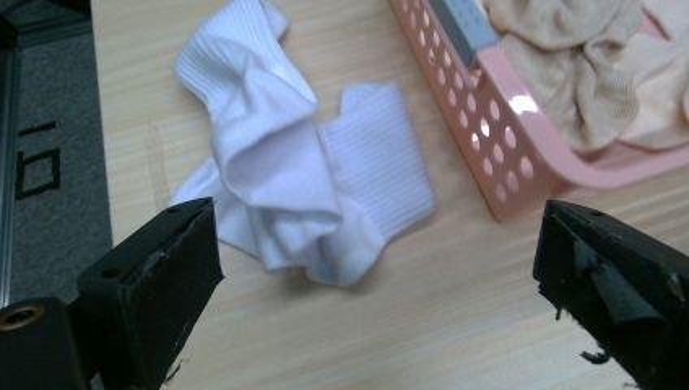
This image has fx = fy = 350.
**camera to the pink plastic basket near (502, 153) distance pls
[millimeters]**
169

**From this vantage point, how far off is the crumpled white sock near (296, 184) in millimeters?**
159

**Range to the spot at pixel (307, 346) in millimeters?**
178

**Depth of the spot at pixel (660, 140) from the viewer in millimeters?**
202

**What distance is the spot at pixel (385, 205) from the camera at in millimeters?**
191

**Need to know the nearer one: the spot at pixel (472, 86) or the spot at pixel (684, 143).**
spot at pixel (472, 86)

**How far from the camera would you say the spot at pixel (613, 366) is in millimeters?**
171

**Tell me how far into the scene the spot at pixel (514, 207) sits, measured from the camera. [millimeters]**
173

